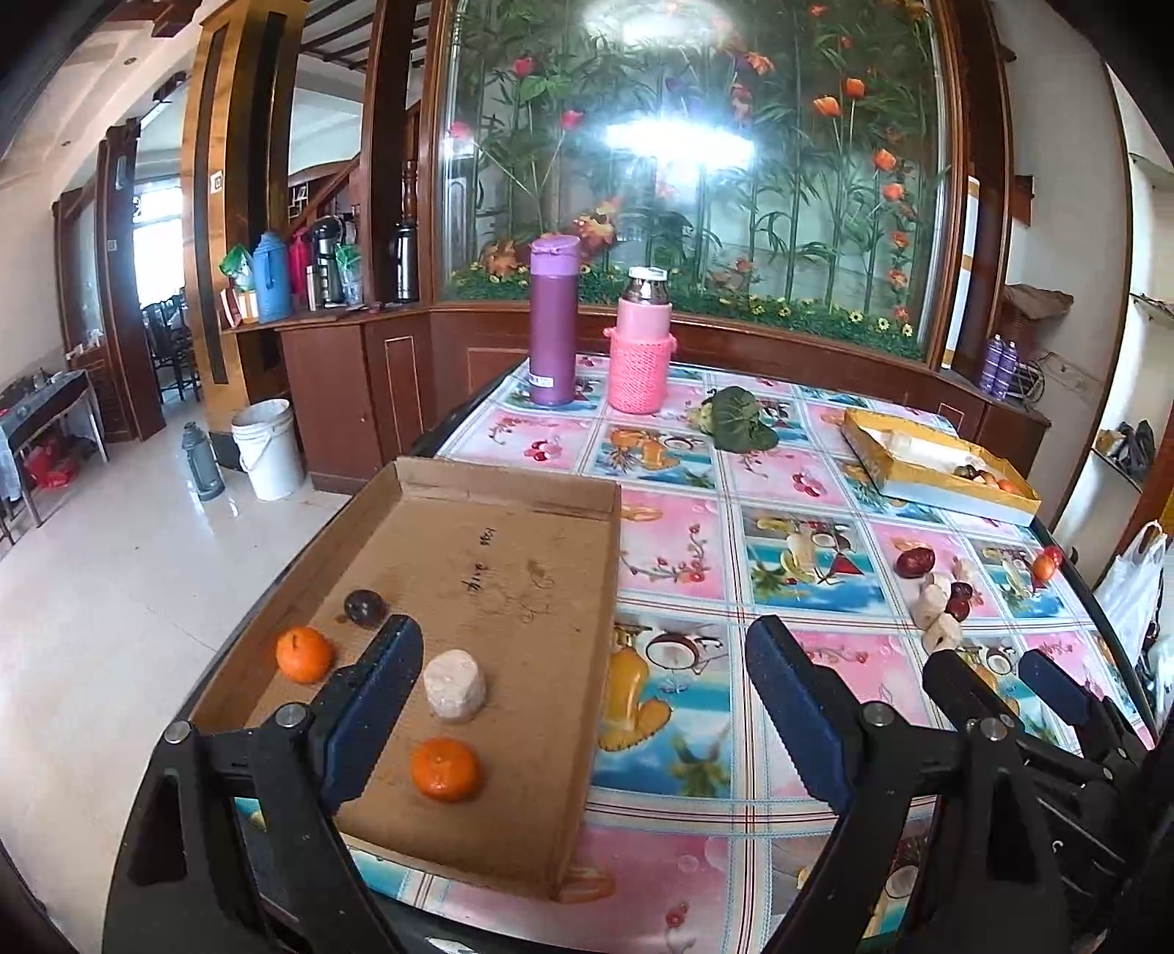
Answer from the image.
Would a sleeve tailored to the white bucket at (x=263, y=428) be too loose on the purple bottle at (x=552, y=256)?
Yes
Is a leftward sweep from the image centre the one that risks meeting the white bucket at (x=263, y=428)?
Yes
